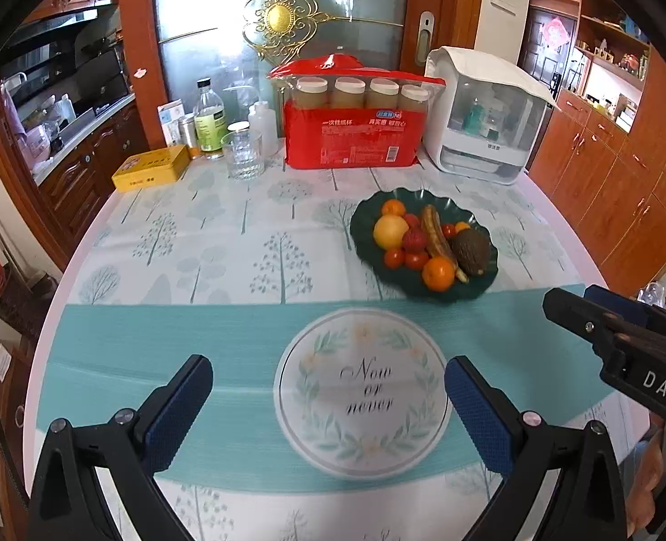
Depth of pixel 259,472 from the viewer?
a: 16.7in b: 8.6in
b: 8.6in
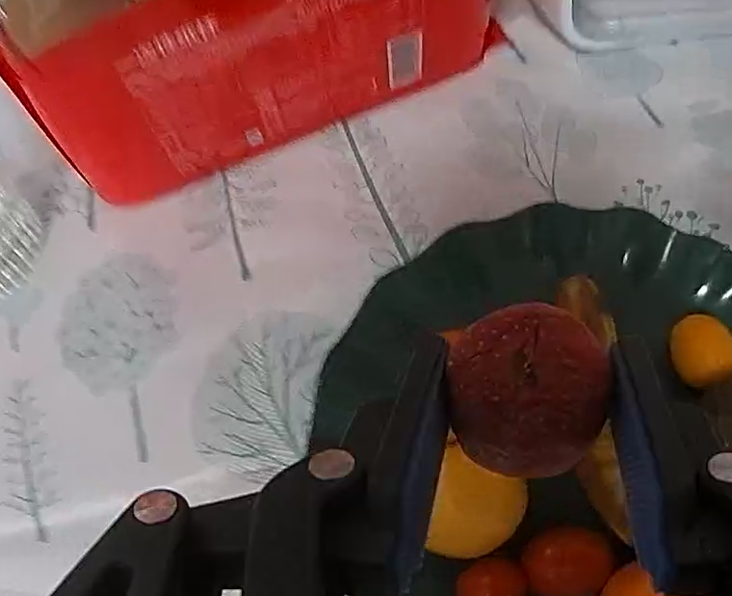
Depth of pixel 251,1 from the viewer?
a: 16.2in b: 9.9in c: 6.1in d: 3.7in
b: 9.9in
